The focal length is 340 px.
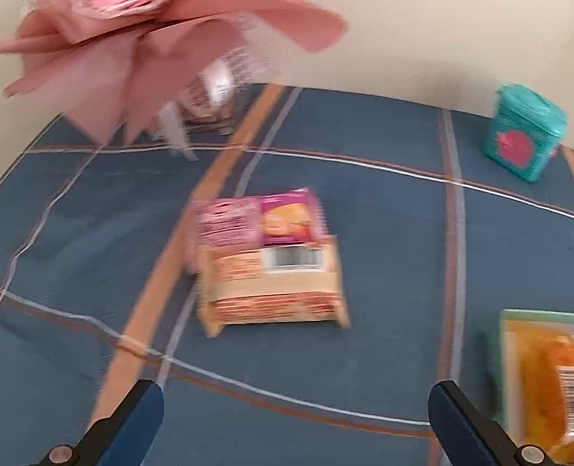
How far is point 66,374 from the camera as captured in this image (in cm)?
20.9

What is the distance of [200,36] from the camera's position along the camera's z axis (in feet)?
0.69

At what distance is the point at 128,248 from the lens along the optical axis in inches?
11.18

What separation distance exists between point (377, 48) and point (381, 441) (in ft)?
1.40

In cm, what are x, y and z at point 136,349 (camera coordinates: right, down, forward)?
(-11.3, 8.3, 22.3)

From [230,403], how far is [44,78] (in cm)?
28.9

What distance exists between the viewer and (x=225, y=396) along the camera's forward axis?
0.655ft

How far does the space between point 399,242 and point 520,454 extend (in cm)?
21.7

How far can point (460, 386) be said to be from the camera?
0.19 m

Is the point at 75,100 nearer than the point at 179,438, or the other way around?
the point at 179,438

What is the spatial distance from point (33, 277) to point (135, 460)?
0.969 ft

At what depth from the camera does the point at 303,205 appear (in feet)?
0.85

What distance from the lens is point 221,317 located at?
21.3 centimetres

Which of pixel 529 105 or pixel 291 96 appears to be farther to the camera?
pixel 291 96

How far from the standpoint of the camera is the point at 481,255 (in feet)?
0.83

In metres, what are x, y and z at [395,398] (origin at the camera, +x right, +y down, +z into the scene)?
(0.071, 0.105, 0.191)

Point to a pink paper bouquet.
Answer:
(141,10)

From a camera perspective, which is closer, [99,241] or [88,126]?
[88,126]
